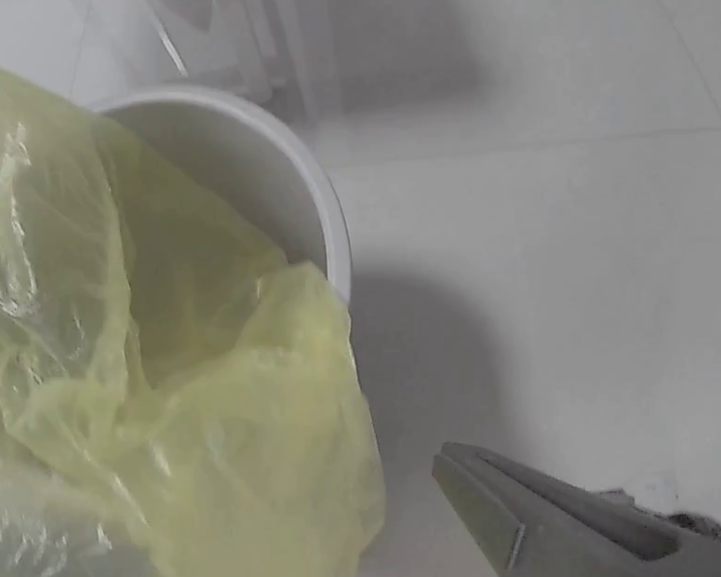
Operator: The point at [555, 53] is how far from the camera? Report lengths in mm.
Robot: 518mm.
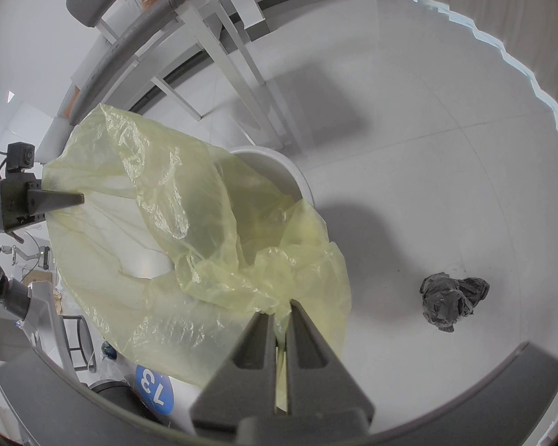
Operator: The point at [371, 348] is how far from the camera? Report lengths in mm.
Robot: 318mm.
